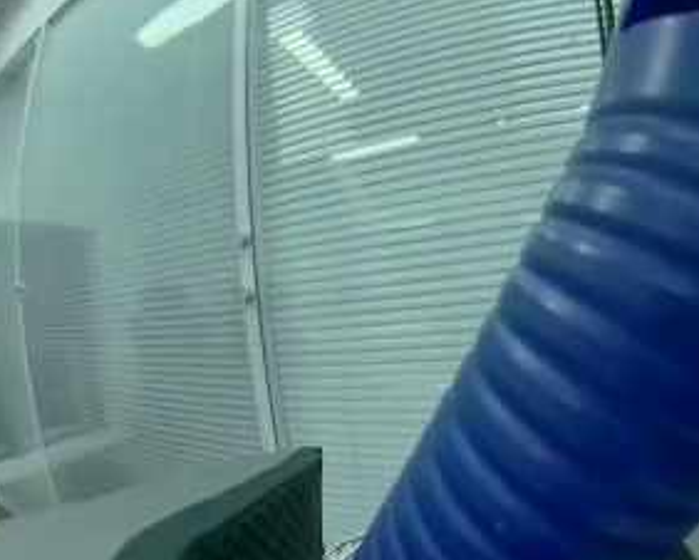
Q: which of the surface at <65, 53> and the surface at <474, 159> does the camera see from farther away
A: The surface at <65, 53>
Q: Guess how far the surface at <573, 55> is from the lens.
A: 540 mm
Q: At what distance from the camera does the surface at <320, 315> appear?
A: 759 mm
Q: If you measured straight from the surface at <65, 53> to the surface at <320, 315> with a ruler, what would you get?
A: 1604 mm
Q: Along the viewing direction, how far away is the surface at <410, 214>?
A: 677 mm
